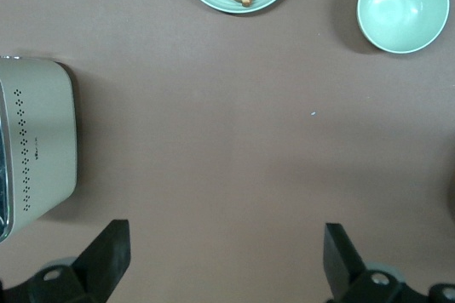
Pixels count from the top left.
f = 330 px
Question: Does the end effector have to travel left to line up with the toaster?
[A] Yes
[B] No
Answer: A

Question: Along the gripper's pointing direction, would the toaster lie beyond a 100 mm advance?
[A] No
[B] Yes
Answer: B

